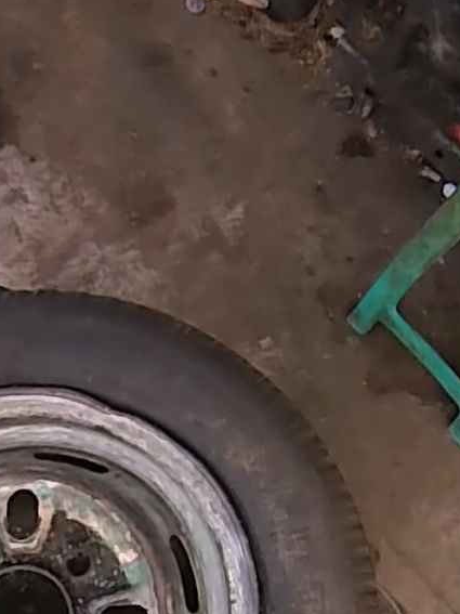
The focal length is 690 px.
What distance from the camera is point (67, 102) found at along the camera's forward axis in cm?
169.5

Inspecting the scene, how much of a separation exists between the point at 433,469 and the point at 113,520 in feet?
2.724

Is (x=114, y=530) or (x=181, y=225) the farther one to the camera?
(x=181, y=225)

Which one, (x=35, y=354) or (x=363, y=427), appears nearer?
(x=35, y=354)

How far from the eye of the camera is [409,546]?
44.44 inches

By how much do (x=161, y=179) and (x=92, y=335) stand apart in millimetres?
952

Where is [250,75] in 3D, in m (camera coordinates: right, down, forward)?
(0.045, -0.477, 1.516)

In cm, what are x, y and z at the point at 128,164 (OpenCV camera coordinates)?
(-20.9, -28.9, 149.0)

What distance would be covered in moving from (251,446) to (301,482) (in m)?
0.045

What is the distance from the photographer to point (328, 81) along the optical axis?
1497 mm

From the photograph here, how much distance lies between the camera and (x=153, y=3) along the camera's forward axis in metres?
1.643

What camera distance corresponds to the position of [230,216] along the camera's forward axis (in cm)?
137.5

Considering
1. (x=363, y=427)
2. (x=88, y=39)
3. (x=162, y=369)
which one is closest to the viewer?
(x=162, y=369)

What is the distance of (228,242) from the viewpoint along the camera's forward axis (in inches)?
53.71

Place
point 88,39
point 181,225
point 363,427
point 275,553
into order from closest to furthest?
point 275,553, point 363,427, point 181,225, point 88,39

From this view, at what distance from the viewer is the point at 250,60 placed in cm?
153.4

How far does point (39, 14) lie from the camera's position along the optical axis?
1.634 m

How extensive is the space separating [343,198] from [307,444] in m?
0.974

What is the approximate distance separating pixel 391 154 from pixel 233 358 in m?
1.037

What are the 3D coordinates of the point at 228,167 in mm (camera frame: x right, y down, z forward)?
(0, -277, 1446)

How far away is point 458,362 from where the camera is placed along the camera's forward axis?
1.373 metres

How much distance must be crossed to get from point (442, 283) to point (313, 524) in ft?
3.196

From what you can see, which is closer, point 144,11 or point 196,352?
point 196,352
